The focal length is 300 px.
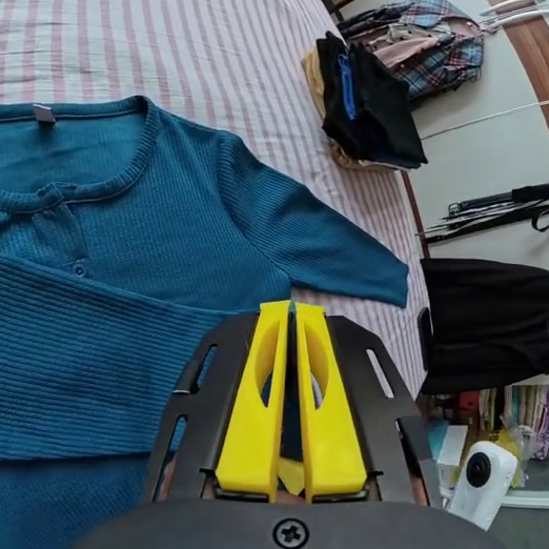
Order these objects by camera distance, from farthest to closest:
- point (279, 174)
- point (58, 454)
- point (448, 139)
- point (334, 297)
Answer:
point (448, 139) > point (334, 297) > point (279, 174) > point (58, 454)

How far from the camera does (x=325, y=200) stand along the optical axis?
2.066 ft

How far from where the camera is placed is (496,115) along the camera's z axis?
114.0cm

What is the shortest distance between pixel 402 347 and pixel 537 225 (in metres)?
1.125

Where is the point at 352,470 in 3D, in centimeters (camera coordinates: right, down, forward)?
(1.8, 4.6, 5.9)

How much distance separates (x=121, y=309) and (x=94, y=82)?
302 millimetres

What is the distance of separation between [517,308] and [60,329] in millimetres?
1741

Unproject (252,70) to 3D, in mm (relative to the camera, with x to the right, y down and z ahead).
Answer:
(-46, -420, 535)

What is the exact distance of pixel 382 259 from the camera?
749 millimetres

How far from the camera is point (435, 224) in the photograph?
1538 millimetres

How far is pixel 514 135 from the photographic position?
1110 mm

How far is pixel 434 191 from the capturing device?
59.04 inches

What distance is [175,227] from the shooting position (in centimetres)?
36.6

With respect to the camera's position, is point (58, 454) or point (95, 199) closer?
point (58, 454)

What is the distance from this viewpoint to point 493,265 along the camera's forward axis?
127.2 cm

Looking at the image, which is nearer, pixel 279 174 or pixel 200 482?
pixel 200 482

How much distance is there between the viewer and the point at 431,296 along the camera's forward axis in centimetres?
145.1

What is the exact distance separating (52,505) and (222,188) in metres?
0.451

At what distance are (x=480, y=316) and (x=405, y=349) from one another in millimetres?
862

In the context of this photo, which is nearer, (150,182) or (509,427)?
(150,182)

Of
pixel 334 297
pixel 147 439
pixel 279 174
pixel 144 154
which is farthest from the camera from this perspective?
pixel 334 297

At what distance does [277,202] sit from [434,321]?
132.9 centimetres

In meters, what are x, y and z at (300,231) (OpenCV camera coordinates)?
(0.047, -0.078, 0.539)
